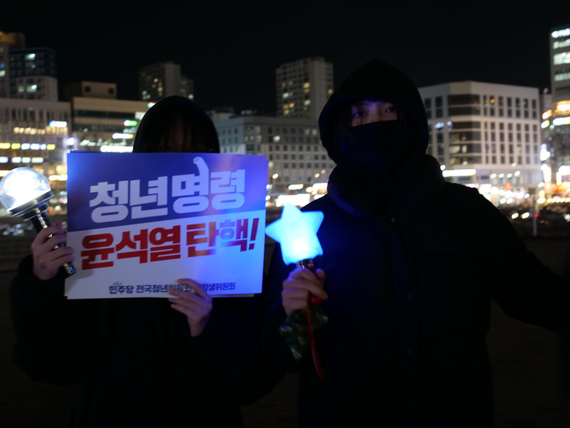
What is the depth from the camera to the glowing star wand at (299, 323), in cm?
150.0
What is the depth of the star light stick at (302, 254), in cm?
150.0
